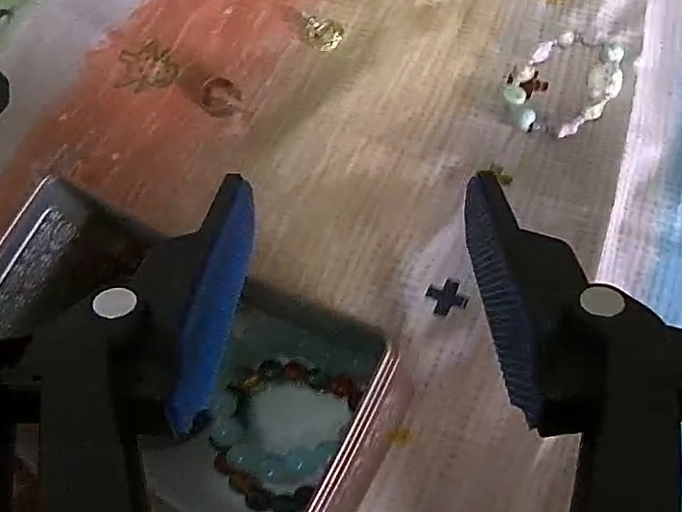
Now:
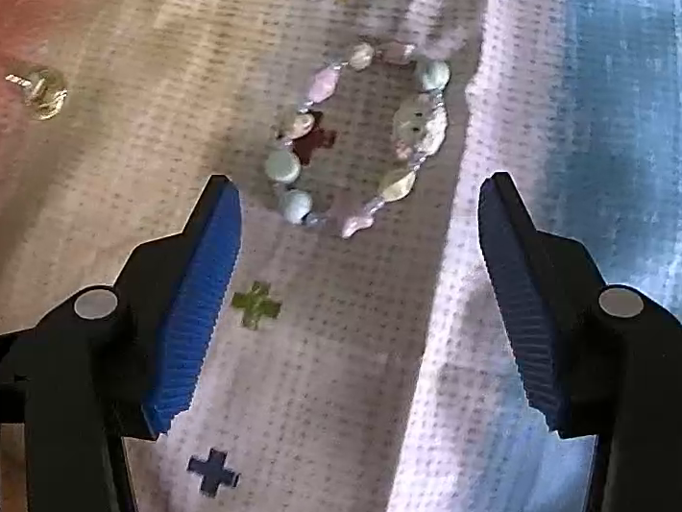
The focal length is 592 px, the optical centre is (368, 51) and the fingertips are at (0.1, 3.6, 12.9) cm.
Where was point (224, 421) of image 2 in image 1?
[462, 256]
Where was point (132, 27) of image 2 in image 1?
[398, 2]
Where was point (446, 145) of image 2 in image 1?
[622, 91]
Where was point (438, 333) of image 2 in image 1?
[619, 200]
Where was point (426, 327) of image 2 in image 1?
[614, 192]
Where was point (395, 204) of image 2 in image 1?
[591, 121]
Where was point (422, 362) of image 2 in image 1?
[610, 216]
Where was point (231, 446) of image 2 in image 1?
[464, 276]
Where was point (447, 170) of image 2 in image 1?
[624, 105]
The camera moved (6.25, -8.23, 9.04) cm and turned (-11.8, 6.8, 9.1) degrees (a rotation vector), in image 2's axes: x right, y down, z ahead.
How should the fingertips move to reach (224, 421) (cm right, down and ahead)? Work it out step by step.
Same point in image 1: (462, 256)
Lens distortion: too large to triangulate
Depth by eye ≈ 15.0 cm
Right of the camera ≈ -4.4 cm
Down from the camera ≈ 11.2 cm
Offset = (right, down, depth) − fingertips = (-4.4, 11.2, 15.0) − (0.1, 3.6, 12.9) = (-4.5, 7.6, 2.1) cm
Would the fingertips close on that exact spot? no
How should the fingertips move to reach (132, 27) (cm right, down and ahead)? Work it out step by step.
Same point in image 1: (398, 2)
Lens distortion: too large to triangulate
Depth by eye ≈ 22.0 cm
Right of the camera ≈ -9.3 cm
Down from the camera ≈ -0.9 cm
Offset = (right, down, depth) − fingertips = (-9.3, -0.9, 22.0) − (0.1, 3.6, 12.9) = (-9.4, -4.5, 9.1) cm
Would the fingertips close on that exact spot? no
